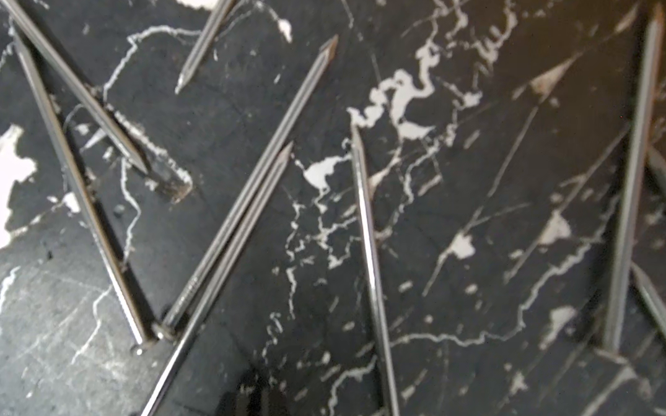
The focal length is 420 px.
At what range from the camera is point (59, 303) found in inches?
3.53

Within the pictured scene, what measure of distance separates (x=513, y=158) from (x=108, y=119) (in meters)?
0.095

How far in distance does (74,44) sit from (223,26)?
3.6 centimetres

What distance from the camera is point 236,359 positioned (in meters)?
0.098

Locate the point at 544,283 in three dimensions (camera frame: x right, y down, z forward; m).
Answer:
(0.047, 0.016, 0.110)

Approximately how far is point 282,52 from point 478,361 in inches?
3.21

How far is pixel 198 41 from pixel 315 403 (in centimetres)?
8.3

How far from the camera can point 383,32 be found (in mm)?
99

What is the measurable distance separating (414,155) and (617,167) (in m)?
0.047

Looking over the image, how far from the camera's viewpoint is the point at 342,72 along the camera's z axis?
0.098 metres

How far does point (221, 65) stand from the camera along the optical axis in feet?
0.305

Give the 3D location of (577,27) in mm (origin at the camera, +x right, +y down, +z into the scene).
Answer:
(55, -40, 106)

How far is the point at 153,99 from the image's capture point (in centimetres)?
9.1

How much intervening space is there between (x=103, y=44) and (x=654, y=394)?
150 millimetres

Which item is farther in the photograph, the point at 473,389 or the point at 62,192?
the point at 473,389

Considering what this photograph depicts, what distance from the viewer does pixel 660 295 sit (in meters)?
0.115

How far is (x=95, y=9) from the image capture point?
8.7 centimetres

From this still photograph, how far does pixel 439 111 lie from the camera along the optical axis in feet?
0.337

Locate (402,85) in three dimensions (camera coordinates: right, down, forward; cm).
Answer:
(1.5, -2.7, 10.1)

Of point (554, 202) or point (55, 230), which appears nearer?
point (55, 230)
